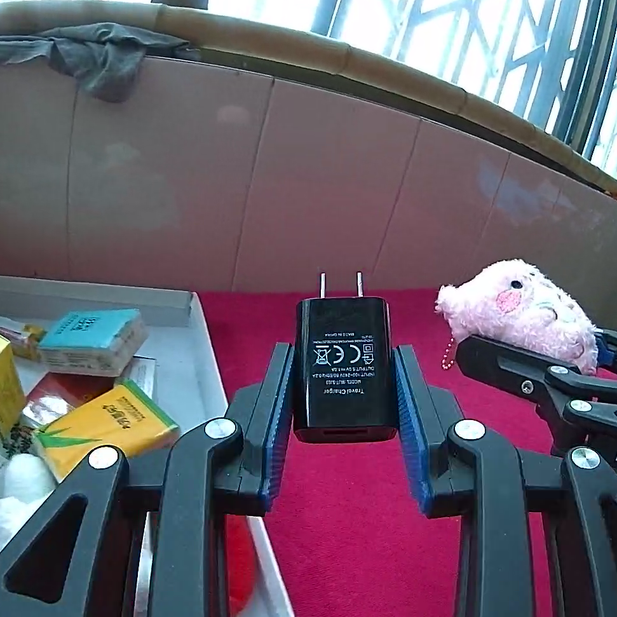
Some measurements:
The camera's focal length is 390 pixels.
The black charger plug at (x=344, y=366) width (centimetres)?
~2.7 centimetres
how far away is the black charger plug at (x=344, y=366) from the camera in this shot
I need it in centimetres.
~10.8 centimetres
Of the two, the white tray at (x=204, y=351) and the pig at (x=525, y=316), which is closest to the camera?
The pig
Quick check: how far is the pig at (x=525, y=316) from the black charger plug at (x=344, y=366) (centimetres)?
~8.2 centimetres
